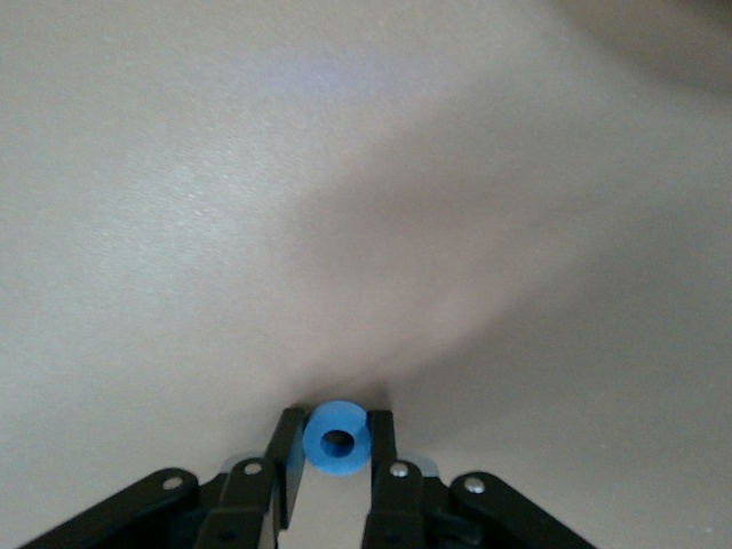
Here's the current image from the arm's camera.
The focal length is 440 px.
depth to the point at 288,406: 159 millimetres
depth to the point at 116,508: 101 millimetres
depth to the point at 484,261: 145 millimetres
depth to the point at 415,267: 147 millimetres
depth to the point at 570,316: 148 millimetres
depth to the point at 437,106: 137 millimetres
